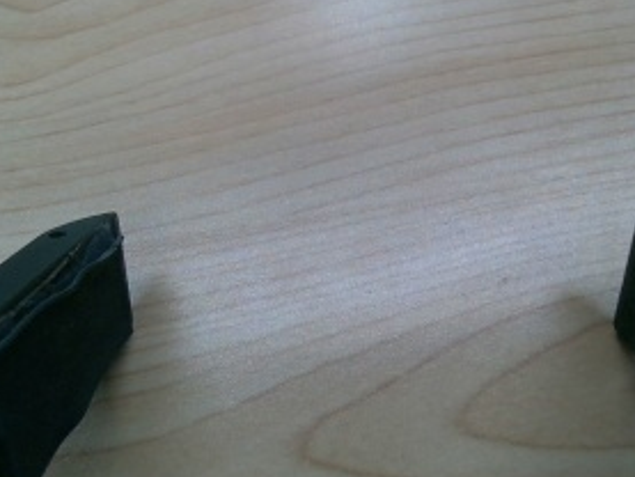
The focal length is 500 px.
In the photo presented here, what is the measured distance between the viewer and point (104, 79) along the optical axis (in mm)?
157

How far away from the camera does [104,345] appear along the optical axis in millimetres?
87

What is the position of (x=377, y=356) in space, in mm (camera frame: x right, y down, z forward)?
(14, 29, 121)

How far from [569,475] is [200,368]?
0.09 m

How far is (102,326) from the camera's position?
0.09 meters

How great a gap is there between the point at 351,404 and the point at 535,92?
0.352ft

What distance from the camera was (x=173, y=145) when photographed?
146 millimetres

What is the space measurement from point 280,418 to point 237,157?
0.07 metres

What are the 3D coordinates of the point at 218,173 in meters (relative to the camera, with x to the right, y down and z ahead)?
(-0.028, -0.019, 0.142)

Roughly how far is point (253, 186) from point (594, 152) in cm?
9.9

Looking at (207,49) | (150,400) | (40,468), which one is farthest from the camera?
(207,49)

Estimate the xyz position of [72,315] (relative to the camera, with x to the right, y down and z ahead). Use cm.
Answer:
(-3.7, 1.2, 7.6)

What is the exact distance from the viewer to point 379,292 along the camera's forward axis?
0.13 metres

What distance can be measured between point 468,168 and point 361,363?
63 millimetres

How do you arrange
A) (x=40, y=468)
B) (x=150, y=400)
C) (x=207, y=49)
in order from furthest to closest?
1. (x=207, y=49)
2. (x=150, y=400)
3. (x=40, y=468)

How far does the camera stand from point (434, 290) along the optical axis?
0.13 meters

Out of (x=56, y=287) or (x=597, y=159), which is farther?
(x=597, y=159)

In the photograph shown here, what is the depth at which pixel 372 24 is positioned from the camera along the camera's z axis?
0.533 ft

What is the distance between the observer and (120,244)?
90 millimetres

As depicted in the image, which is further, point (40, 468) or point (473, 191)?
point (473, 191)

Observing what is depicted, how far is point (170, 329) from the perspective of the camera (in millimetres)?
125

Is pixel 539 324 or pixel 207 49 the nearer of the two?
pixel 539 324

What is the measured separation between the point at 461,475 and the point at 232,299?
0.221 ft
